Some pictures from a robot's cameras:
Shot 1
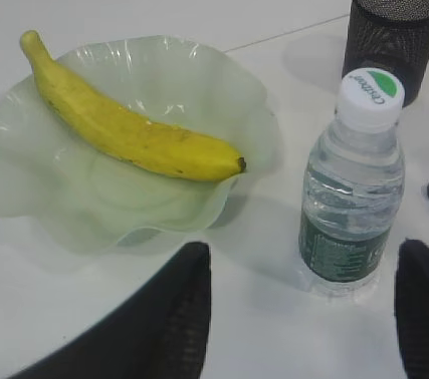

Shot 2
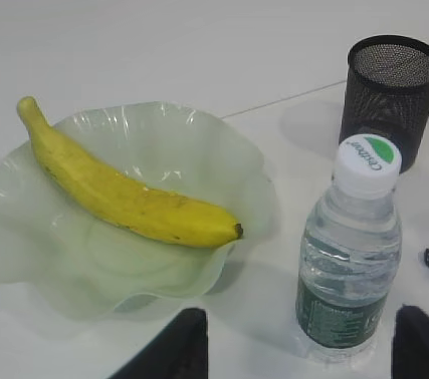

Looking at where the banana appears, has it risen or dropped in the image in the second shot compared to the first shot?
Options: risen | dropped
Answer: dropped
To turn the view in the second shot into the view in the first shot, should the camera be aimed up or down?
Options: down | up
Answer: down
